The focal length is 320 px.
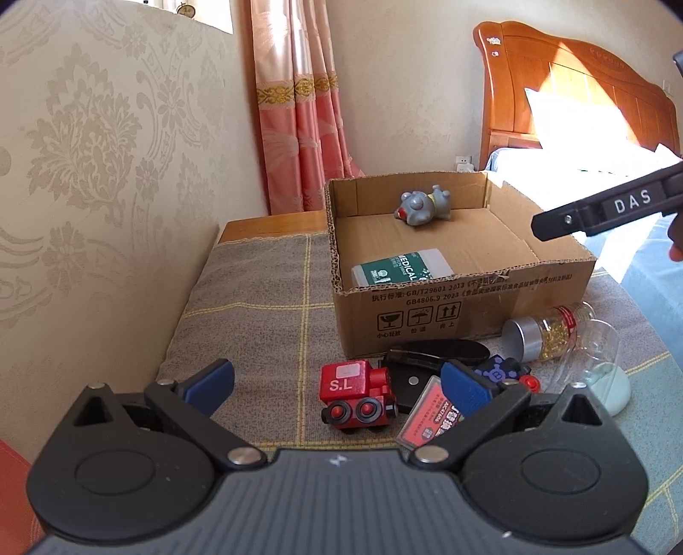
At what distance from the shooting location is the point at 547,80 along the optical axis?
3.260 feet

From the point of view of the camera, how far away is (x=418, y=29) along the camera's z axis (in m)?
1.02

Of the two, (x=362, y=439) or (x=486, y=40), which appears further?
(x=486, y=40)

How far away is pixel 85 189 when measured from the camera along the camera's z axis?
0.18 meters

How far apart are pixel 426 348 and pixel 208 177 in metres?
0.41

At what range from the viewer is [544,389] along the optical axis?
0.724ft

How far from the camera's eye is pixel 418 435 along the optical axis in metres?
0.20

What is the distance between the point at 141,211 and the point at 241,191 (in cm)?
41.2

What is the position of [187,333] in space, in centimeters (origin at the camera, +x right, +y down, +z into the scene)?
(-15.4, 4.8, 30.1)

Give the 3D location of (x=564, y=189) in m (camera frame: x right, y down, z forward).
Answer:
(0.757, -0.324, 0.821)

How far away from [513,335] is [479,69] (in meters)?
1.47

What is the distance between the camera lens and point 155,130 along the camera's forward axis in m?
0.28

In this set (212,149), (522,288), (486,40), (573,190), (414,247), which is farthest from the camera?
(486,40)

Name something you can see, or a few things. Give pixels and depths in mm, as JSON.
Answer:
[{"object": "open cardboard box", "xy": [469, 308], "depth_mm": 243}, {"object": "blue-black block", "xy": [502, 371], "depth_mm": 213}, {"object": "black case", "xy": [461, 349], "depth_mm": 244}, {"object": "wooden bed", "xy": [576, 94], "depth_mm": 1000}, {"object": "red toy train", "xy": [356, 394], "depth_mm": 209}, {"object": "wallpapered wall", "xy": [106, 170], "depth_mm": 204}]

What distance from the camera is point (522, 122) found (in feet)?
3.60

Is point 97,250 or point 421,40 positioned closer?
point 97,250

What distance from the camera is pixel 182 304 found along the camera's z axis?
1.148 ft

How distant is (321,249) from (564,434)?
1.208 feet
